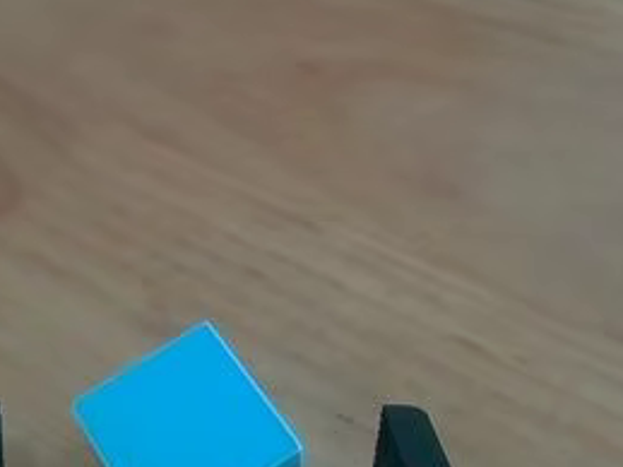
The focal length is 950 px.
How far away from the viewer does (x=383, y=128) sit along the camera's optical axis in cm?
24.2

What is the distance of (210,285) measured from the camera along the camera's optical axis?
8.53 inches

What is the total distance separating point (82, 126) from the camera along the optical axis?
0.242 meters

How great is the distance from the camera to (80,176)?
233 mm

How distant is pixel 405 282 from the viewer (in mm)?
218

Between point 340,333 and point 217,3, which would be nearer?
point 340,333

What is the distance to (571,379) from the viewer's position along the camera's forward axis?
206mm

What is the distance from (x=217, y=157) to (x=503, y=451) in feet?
0.311

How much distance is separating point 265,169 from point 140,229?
35 mm

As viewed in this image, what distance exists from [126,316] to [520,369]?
0.085 meters

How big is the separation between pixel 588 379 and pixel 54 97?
0.481ft

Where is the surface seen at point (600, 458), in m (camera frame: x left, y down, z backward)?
(-0.054, 0.043, -0.197)

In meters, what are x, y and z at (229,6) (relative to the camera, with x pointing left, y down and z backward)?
(0.023, -0.065, -0.267)

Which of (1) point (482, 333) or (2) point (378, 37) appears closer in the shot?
(1) point (482, 333)

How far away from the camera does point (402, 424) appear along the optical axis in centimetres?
16.7

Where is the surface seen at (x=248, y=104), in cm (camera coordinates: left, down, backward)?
(1.7, -3.4, -24.7)

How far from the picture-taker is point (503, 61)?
254mm

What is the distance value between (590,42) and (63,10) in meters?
0.143

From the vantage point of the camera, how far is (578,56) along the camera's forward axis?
0.255 meters

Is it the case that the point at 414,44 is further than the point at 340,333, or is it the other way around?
the point at 414,44

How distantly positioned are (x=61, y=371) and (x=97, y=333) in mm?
12
